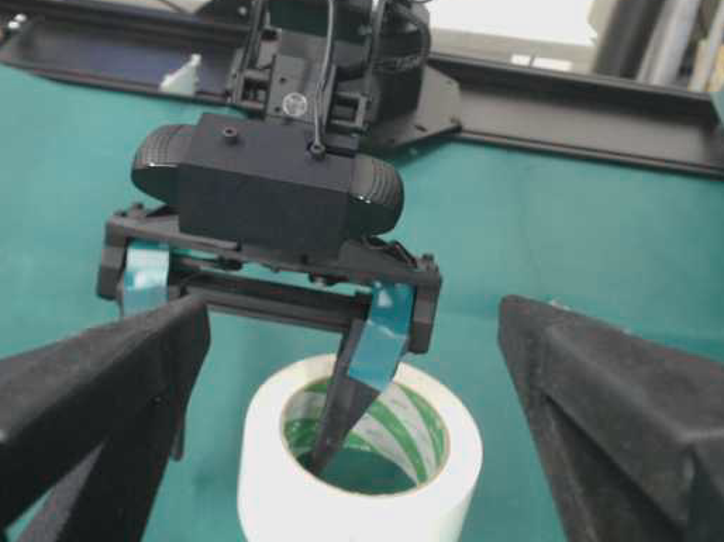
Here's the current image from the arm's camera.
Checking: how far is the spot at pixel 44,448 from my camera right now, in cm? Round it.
9
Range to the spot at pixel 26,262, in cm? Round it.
54
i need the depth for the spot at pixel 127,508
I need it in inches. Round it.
5
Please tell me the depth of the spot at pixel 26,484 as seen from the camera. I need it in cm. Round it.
9
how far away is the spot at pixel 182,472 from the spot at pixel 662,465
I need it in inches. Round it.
14
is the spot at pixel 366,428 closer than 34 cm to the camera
Nope
